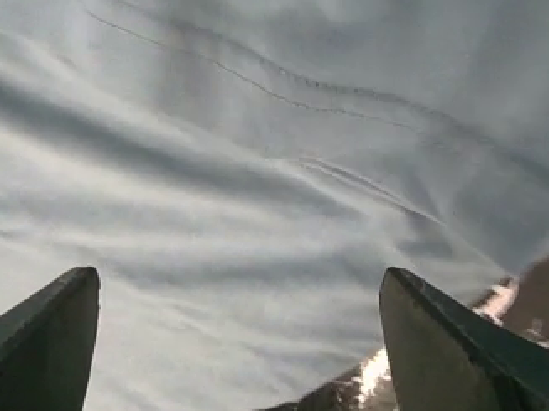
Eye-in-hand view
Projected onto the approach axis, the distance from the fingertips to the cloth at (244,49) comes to 6 centimetres.
